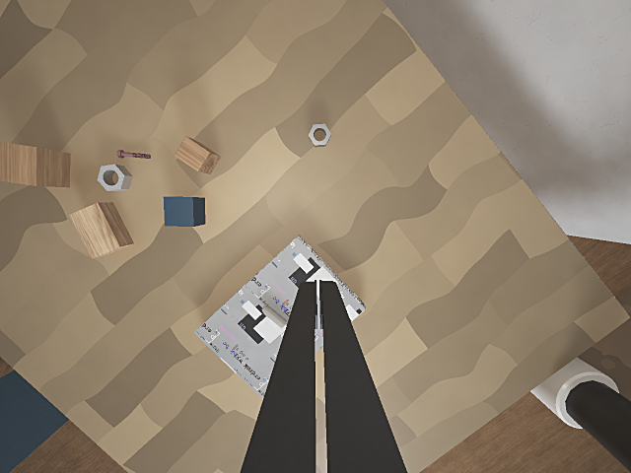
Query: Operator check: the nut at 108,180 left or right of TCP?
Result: left
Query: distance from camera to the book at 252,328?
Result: roughly 38.3 cm
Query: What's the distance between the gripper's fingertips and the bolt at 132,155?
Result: roughly 37.3 cm
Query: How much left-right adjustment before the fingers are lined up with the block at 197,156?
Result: left: 14.1 cm
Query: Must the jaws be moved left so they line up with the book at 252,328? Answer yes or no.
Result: yes
